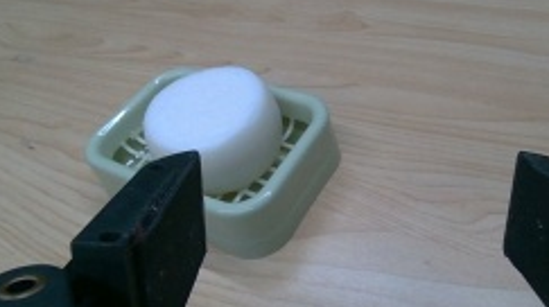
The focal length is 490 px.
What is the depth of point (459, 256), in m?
0.216
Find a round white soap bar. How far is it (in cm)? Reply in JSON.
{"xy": [211, 116], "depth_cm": 23.0}
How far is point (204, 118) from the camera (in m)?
0.229
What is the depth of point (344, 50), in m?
0.335
